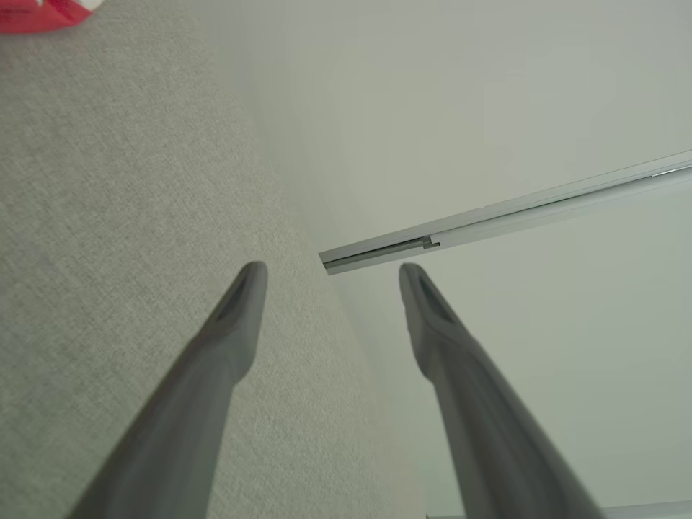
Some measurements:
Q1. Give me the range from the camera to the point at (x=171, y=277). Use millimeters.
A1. 199

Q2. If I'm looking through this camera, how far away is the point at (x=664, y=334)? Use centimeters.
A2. 77.1

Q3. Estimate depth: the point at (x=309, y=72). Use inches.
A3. 24.2

